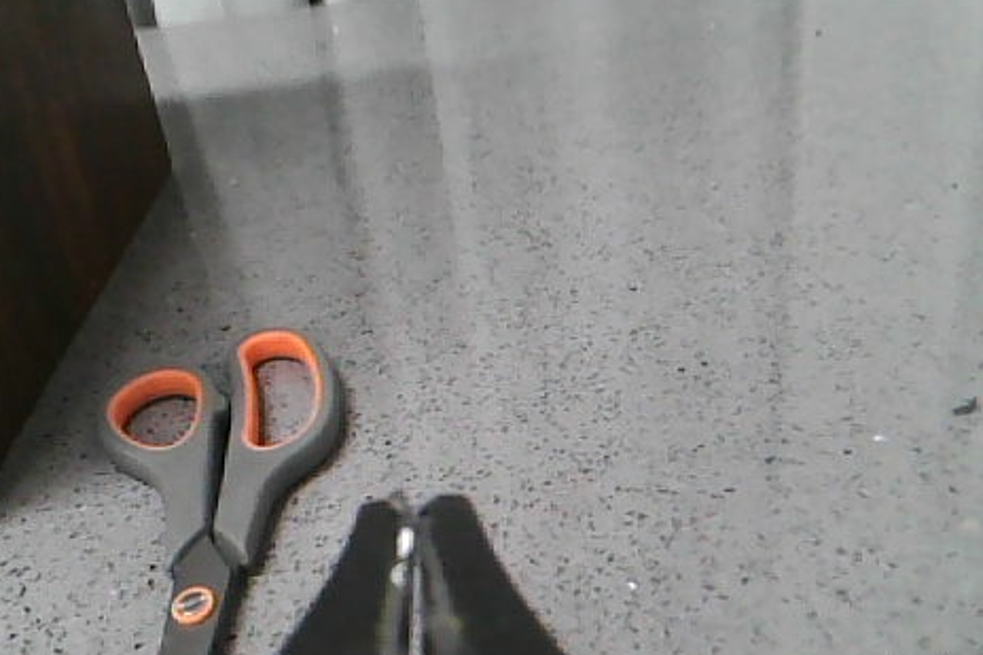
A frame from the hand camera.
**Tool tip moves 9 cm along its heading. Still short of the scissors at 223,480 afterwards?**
Yes

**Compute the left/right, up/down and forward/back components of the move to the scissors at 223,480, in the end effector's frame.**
Left: 5.3 cm, down: 8.4 cm, forward: 16.0 cm

